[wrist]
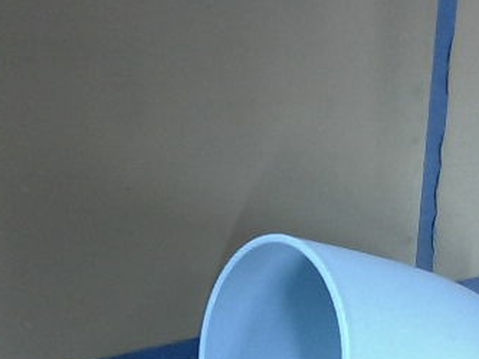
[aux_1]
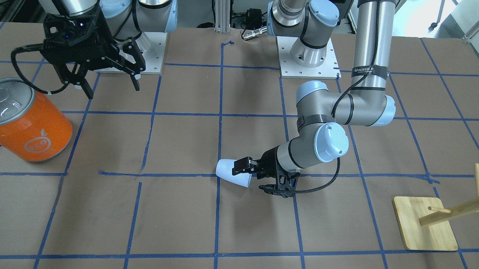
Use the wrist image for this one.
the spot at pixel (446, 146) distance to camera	26.3 cm.
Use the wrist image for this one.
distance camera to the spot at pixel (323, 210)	24.4 cm.
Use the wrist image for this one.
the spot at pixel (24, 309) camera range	20.5 cm.
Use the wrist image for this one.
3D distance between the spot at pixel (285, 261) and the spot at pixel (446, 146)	8.9 cm.
